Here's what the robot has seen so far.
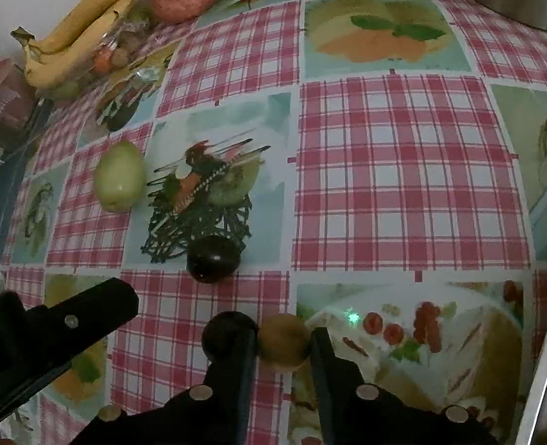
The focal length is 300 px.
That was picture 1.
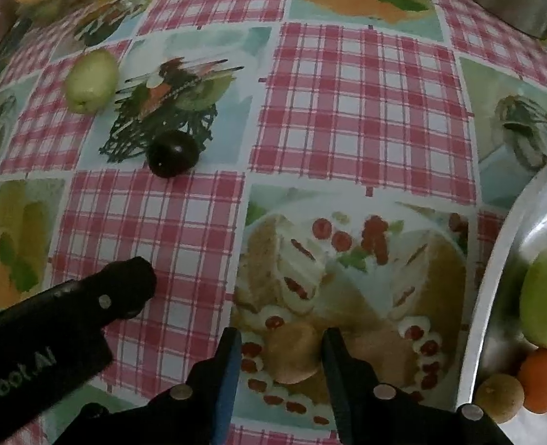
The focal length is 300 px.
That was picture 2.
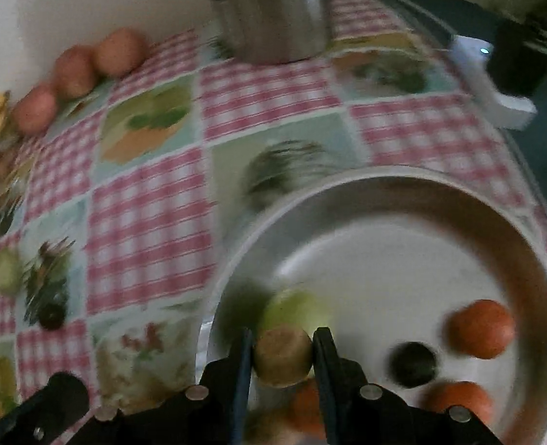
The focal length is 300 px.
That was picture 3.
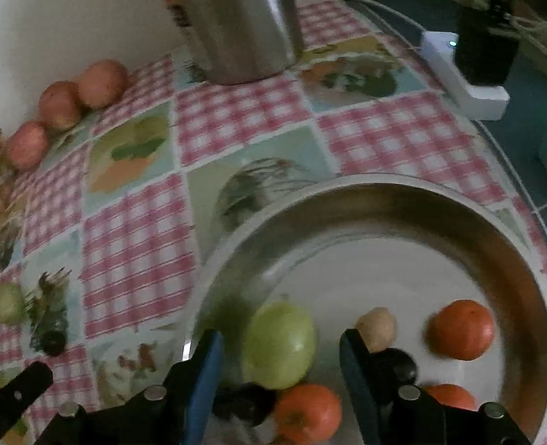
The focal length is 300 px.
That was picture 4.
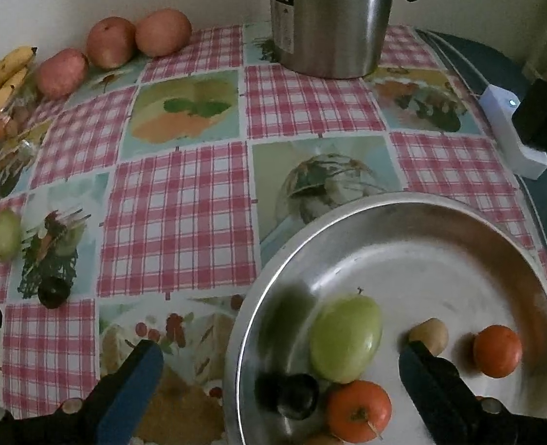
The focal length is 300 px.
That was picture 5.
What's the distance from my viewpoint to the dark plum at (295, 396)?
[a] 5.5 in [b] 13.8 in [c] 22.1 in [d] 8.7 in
a
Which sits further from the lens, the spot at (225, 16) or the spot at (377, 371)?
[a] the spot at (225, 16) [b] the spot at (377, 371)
a
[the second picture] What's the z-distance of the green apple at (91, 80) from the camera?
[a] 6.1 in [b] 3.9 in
a
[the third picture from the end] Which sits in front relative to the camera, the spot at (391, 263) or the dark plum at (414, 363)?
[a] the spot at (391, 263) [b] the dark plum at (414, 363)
b
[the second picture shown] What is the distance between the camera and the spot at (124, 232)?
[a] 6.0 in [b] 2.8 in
a
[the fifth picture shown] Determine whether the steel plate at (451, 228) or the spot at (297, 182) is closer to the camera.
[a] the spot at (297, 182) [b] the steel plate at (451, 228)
b
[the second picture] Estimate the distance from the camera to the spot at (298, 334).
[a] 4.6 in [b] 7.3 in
a
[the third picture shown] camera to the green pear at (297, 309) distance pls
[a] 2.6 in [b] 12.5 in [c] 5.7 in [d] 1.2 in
c
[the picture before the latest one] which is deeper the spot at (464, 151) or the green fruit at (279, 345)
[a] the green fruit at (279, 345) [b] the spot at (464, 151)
b
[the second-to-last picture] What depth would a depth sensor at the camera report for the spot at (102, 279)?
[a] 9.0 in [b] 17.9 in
a
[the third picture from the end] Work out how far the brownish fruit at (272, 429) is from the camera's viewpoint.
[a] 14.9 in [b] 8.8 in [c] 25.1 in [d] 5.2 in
d
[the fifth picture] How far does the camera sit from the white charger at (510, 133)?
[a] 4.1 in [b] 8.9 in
b
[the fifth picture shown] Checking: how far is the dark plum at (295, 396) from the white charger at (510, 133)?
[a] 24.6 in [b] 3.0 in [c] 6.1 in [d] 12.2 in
d
